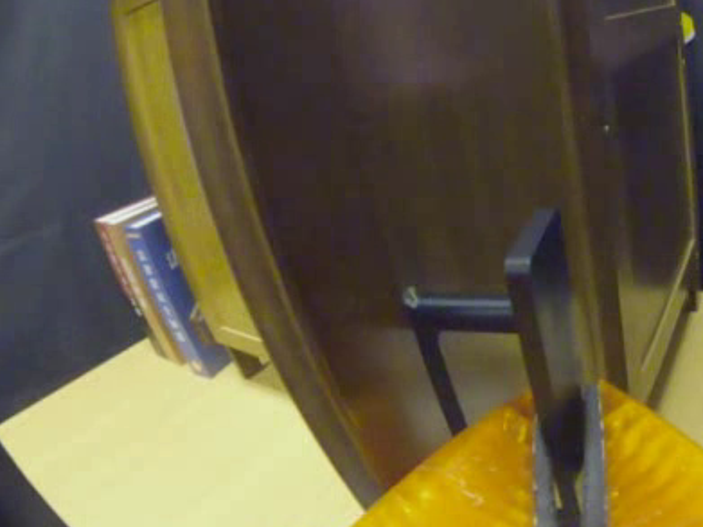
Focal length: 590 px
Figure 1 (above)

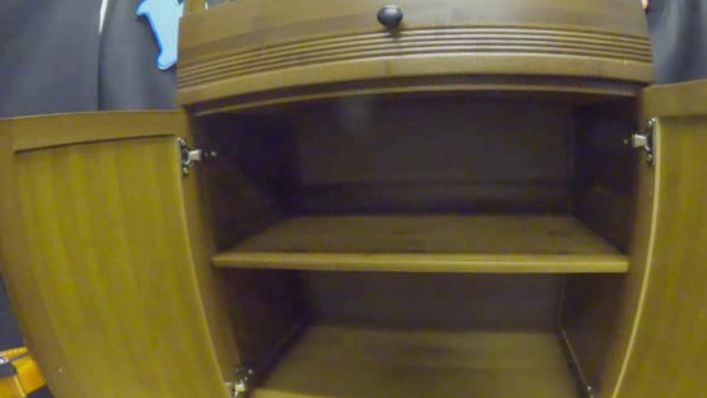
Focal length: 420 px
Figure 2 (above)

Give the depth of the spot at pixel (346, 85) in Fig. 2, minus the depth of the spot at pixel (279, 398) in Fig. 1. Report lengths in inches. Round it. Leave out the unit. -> -14
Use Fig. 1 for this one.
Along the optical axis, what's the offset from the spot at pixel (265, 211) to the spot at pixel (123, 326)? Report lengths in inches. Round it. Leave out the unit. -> 51
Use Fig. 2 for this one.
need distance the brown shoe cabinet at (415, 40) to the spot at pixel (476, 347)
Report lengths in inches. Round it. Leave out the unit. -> 25
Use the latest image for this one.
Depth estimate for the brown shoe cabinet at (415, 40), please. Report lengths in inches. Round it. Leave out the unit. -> 16
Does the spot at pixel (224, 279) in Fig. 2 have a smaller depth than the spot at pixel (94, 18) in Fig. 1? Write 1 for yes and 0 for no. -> 1
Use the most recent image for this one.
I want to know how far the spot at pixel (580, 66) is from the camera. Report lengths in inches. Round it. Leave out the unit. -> 14
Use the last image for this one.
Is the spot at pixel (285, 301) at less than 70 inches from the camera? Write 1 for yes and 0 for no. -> 1
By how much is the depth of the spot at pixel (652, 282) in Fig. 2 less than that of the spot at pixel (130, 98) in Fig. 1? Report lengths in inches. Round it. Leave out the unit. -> 14
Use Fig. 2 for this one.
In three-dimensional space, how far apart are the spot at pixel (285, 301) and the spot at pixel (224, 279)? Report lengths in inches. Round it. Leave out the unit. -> 10
